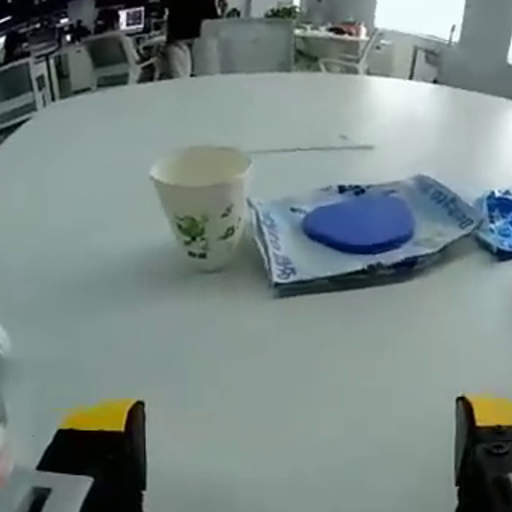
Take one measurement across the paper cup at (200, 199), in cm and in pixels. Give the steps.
Real span ~ 9.6 cm
Endpoints: (200, 146), (200, 268)
Span in the image = 268 - 146 = 122 px
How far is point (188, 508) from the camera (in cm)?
12.9
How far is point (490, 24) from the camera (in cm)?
199.0
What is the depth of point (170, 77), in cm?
237.0
